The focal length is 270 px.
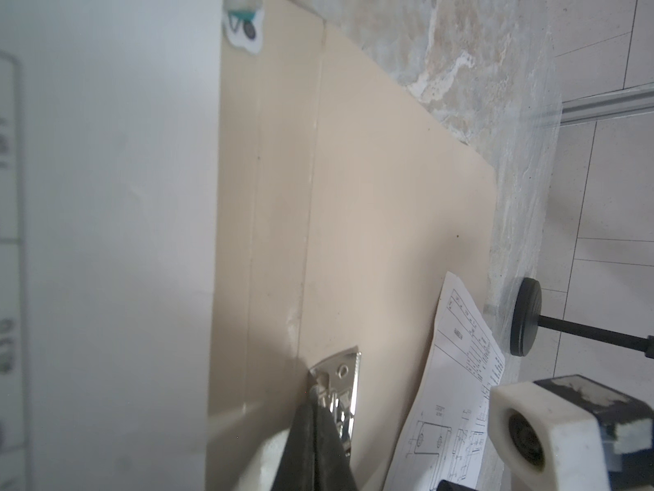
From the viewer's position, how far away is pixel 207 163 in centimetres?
6.7

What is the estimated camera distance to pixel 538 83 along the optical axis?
356 millimetres

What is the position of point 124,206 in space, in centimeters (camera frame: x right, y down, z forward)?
(-4.3, -0.8, 5.5)

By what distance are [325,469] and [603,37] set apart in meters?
0.606

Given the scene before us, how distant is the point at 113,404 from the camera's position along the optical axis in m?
0.056

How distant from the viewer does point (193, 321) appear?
6.7 cm

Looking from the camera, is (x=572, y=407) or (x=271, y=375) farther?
(x=572, y=407)

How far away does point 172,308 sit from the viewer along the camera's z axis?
2.48 inches

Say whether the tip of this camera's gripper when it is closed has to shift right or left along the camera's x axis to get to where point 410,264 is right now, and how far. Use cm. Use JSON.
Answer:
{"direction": "right", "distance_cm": 5.1}

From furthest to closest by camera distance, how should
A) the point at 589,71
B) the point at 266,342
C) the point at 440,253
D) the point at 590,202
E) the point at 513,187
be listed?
the point at 590,202 > the point at 589,71 > the point at 513,187 > the point at 440,253 > the point at 266,342

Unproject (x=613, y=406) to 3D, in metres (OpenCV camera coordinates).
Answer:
(0.124, 0.065, 0.123)

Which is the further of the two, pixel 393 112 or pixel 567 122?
pixel 567 122

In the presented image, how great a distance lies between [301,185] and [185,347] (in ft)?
0.179

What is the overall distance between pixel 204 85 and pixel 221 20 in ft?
0.051

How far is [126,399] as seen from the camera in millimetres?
57

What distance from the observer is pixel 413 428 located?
0.169m

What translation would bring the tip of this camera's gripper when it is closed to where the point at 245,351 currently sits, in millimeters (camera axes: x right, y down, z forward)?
(-17, -27, -13)

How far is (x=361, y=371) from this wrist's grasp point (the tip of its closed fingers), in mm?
38

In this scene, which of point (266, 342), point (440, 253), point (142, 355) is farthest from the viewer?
point (440, 253)

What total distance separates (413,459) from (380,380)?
0.082 meters

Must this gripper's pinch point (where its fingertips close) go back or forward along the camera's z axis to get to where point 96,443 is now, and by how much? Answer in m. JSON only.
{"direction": "back", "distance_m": 0.037}

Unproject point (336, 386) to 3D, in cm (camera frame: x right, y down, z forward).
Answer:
(0.4, 5.3, 10.8)

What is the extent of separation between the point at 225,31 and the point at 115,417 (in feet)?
0.290

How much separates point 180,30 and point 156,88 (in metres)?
0.014

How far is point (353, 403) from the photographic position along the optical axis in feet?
0.384

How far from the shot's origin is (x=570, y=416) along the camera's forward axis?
0.117 metres

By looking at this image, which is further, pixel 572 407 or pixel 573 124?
pixel 573 124
